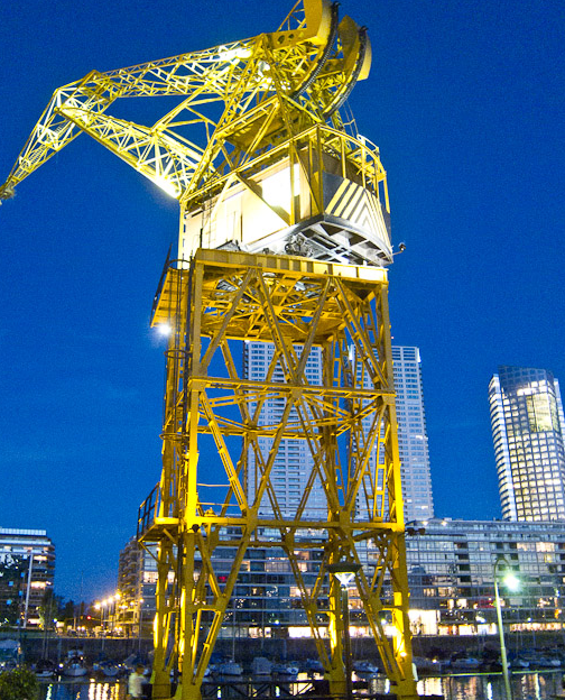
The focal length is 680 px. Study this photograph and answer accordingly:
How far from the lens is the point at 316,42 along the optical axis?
85.8 ft

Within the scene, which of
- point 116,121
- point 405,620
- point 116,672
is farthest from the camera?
point 116,672

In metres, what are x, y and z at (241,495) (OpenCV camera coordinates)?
(-1.33, 4.73, 22.05)

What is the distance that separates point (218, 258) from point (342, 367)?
7.03m

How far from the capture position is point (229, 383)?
21.5 metres

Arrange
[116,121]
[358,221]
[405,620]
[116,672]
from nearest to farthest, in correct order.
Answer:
[405,620], [358,221], [116,121], [116,672]

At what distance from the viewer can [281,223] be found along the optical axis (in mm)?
25064

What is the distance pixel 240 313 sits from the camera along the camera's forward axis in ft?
88.7

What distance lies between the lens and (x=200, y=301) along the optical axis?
74.3 ft

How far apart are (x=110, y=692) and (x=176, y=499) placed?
42.2 m

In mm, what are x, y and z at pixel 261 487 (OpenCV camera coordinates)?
(-648, 4288, 21134)

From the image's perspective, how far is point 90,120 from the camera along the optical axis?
35611mm

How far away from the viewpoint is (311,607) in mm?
22379

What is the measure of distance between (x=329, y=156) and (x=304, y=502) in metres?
13.3

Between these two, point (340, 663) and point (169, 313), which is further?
point (169, 313)

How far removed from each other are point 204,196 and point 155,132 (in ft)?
23.5

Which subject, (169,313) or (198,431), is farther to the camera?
(169,313)

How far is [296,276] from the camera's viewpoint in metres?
24.2

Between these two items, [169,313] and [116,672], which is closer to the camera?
[169,313]

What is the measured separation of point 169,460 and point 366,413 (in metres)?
7.59

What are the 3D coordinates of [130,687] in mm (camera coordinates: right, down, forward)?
(-4534, 10058, 20010)

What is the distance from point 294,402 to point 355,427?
130 inches

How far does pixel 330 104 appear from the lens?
91.0 ft
